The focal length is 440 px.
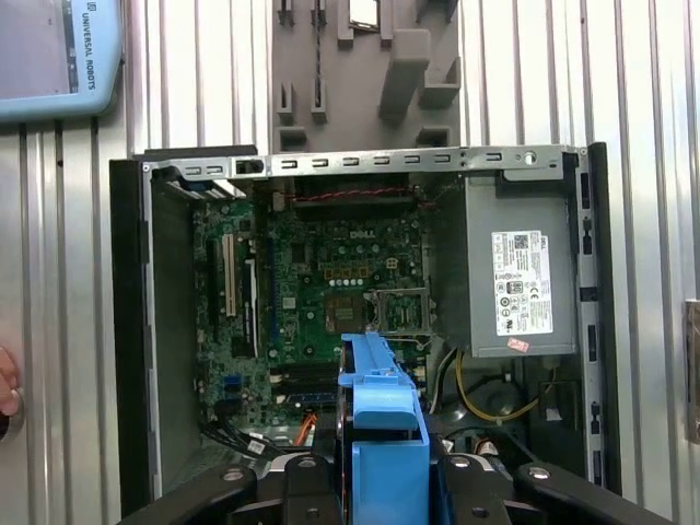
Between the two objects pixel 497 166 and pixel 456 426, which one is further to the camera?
pixel 456 426

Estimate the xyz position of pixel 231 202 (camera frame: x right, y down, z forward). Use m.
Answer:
(-0.124, -0.069, 0.463)

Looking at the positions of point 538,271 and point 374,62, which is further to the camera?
point 374,62

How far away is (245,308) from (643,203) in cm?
45.3

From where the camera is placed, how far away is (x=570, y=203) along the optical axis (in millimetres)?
322

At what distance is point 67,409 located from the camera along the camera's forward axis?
477mm

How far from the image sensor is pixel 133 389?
0.305 metres

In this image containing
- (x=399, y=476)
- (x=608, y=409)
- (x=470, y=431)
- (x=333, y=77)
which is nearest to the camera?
(x=399, y=476)

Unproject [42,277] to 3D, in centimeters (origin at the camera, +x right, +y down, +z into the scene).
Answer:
(-34.1, 1.1, 47.9)

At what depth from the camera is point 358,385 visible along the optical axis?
13.7 cm

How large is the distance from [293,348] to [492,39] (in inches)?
16.24

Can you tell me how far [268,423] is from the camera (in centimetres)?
46.1

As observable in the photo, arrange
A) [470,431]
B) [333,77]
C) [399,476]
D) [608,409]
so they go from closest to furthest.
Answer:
[399,476] < [608,409] < [470,431] < [333,77]

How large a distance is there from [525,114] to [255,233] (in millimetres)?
333

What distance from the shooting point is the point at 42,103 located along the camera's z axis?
1.476 feet

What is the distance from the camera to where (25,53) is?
0.454 metres

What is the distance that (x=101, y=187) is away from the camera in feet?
1.582

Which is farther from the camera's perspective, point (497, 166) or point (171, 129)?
point (171, 129)

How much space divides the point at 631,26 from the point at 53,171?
67.8 cm

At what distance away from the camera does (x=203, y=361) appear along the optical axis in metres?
0.462

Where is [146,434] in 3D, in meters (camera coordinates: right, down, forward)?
(-0.143, 0.119, 0.306)

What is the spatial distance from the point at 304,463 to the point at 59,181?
509mm

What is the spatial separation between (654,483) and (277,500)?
55.8cm
